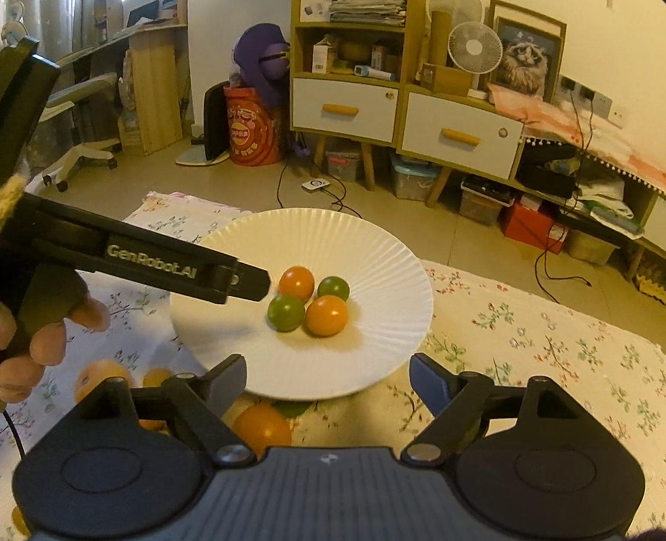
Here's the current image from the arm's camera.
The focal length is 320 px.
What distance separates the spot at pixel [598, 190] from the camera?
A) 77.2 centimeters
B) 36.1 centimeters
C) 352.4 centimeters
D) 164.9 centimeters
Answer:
A
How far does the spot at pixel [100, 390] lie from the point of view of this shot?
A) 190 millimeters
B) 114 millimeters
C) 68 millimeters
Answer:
C
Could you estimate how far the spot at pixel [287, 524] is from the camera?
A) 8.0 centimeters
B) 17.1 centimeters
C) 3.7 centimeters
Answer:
C
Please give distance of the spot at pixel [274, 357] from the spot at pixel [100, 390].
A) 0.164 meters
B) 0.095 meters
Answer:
A
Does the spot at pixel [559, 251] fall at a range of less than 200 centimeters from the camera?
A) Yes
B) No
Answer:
A
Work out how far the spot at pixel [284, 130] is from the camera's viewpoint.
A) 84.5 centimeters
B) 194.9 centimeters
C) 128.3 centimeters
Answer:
C
